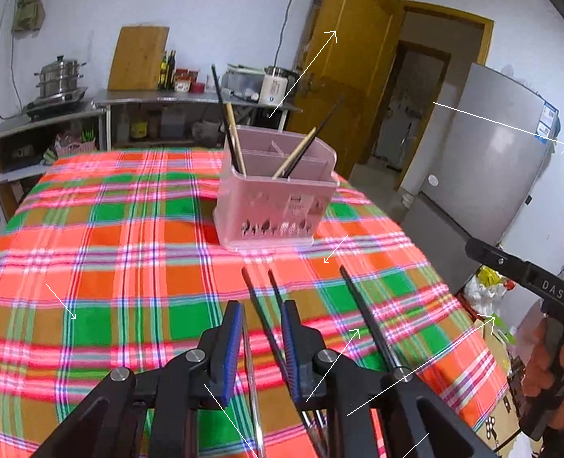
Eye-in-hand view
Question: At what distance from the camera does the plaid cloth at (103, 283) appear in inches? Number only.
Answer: 8.8

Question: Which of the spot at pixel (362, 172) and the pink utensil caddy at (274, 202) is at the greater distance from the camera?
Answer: spot at pixel (362, 172)

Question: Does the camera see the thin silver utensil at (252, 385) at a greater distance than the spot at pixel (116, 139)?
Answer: no

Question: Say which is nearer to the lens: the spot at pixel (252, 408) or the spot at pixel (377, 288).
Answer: spot at pixel (252, 408)

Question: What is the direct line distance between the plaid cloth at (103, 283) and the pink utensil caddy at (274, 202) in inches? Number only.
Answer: 9.0

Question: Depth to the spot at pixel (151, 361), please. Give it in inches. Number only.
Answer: 7.2

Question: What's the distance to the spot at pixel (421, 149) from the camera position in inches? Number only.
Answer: 104.2

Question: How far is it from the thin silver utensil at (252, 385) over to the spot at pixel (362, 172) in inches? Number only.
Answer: 130.0

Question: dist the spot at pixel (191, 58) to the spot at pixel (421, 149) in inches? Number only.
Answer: 105.3

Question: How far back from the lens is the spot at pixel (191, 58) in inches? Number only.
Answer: 50.5

